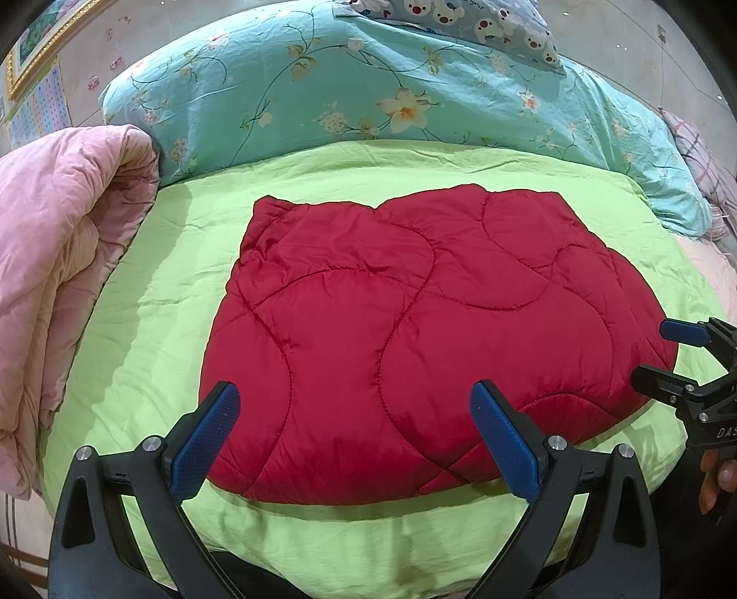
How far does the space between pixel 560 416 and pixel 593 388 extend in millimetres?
40

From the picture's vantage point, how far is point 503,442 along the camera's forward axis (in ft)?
0.24

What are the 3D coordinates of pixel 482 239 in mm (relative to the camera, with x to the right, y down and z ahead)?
(124, -61, 254)

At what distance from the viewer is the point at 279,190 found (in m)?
0.48

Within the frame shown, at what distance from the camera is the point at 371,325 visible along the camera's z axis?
0.659 feet

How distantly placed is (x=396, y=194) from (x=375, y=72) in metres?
0.25

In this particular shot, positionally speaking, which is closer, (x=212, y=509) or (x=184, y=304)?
(x=212, y=509)

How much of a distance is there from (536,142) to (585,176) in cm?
17.2

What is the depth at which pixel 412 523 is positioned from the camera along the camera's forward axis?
0.576 feet

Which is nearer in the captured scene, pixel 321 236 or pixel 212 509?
pixel 212 509

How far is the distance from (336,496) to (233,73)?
2.079ft

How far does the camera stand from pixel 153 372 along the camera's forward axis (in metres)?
0.27

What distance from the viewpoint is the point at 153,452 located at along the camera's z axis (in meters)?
0.05

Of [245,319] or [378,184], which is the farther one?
[378,184]

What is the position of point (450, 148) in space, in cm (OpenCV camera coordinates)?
(20.6, -33.1, 52.9)

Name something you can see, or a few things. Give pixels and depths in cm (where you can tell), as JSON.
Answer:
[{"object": "turquoise floral duvet", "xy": [368, 83], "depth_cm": 42.4}, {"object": "rolled pink quilted blanket", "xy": [60, 257]}, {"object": "bear-print pillow", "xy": [460, 18]}, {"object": "lime-green wrinkled bedsheet", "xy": [152, 322], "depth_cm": 31.8}]

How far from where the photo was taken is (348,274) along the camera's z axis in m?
0.24

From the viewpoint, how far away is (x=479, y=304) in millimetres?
200
